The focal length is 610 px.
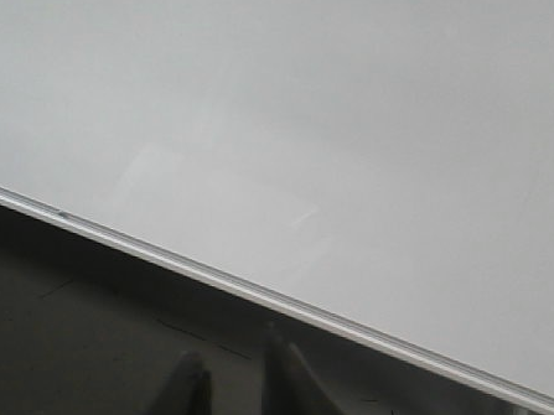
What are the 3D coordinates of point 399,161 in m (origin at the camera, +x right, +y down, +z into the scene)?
(0.086, -0.032, 0.443)

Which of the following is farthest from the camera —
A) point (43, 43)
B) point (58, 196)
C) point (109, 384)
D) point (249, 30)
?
point (109, 384)

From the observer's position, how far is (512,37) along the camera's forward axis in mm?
394

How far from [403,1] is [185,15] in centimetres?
15.0

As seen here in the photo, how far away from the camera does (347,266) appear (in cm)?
48.6

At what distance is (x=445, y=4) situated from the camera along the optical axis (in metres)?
0.395

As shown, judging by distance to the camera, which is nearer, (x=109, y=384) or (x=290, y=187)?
(x=290, y=187)

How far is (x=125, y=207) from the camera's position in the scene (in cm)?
51.8

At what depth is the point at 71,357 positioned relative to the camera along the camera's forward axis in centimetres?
114.6

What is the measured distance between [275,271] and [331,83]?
161 mm

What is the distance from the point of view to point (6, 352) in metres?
1.140

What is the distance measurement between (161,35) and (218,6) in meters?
0.050

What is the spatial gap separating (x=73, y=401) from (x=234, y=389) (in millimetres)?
301

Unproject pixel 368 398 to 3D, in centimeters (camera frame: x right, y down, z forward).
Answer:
(17.2, 35.9, 115.8)

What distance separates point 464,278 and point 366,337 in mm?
91

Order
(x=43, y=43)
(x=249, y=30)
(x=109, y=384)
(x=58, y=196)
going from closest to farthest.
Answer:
(x=249, y=30)
(x=43, y=43)
(x=58, y=196)
(x=109, y=384)

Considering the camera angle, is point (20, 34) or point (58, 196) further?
point (58, 196)

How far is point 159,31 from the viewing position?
44.9 cm

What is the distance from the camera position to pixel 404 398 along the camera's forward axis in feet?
3.823

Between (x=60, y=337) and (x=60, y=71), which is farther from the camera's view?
(x=60, y=337)

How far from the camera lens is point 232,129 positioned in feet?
1.528

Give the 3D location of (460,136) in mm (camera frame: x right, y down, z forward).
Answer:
(123, -47, 426)

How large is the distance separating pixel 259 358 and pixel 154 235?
2.342ft
